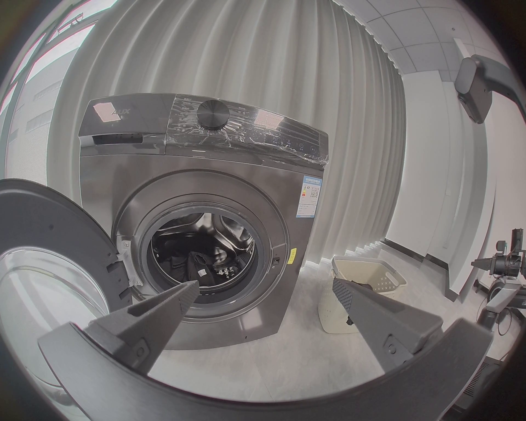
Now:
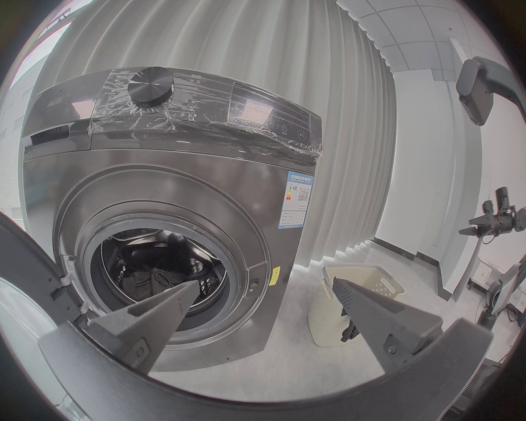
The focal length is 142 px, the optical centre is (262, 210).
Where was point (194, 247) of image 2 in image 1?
[220, 238]
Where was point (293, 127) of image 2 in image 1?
[307, 144]
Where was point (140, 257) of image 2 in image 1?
[172, 246]
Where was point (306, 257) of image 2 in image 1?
[317, 254]
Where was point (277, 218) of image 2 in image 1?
[295, 209]
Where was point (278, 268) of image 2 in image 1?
[294, 249]
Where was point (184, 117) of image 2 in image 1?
[237, 139]
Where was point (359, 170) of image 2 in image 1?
[368, 173]
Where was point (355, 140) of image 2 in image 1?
[364, 144]
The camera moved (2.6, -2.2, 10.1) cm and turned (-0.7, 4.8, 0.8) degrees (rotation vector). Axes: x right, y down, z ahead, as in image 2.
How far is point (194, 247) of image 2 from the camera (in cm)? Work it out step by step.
In image 1: (220, 238)
Lens distortion: too large to triangulate
Estimated depth ~ 50.5 cm
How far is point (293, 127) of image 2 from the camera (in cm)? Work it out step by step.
In image 1: (307, 144)
Lens distortion: too large to triangulate
Estimated depth ~ 21.5 cm
